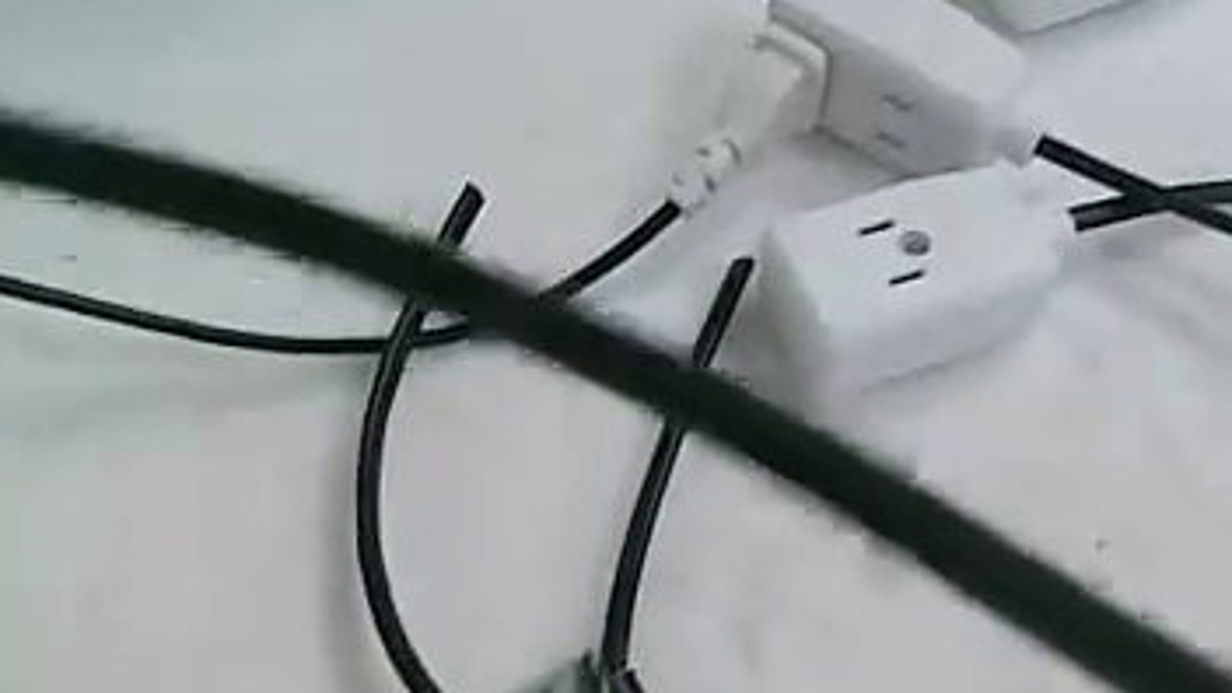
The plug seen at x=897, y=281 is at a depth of twenty-eight centimetres.
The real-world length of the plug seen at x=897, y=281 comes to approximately six centimetres.
